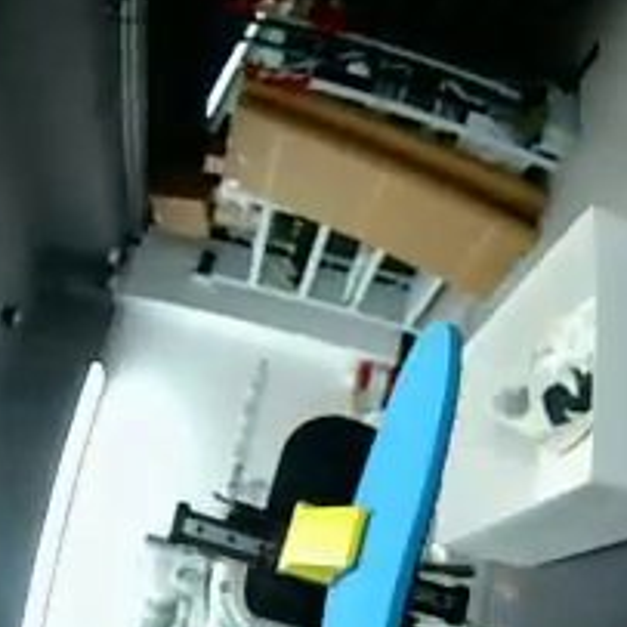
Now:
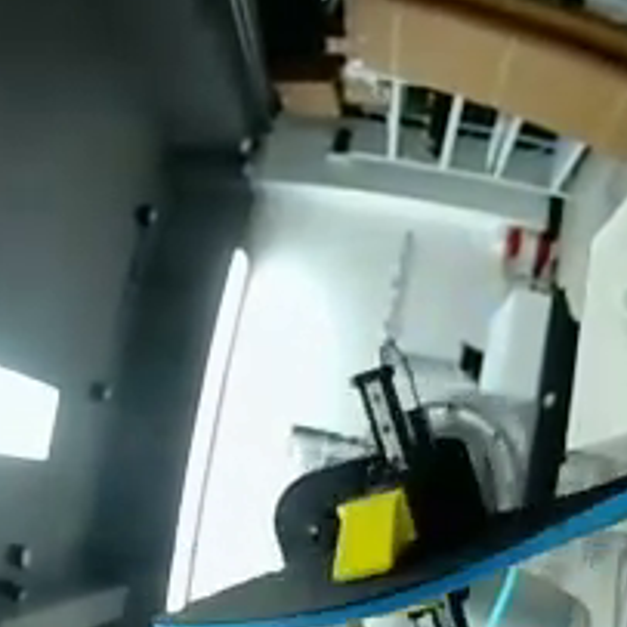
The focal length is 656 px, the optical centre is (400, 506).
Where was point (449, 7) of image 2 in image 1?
[329, 134]
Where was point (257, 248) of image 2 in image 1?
[114, 363]
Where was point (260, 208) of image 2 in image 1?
[120, 323]
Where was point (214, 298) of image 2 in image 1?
[68, 409]
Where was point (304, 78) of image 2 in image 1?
[179, 194]
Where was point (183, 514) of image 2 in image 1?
out of view
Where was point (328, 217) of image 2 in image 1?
[186, 338]
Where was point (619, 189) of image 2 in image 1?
[476, 319]
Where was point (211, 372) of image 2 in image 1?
[60, 485]
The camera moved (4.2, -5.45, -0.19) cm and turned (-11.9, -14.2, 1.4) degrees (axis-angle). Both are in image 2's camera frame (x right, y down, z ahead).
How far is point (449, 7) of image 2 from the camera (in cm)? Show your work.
Match in image 1: (329, 134)
Lens distortion: too large to triangulate
Depth ≈ 259.0 cm
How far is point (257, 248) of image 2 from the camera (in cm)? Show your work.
Match in image 1: (114, 363)
Lens distortion: too large to triangulate
Depth ≈ 501.3 cm
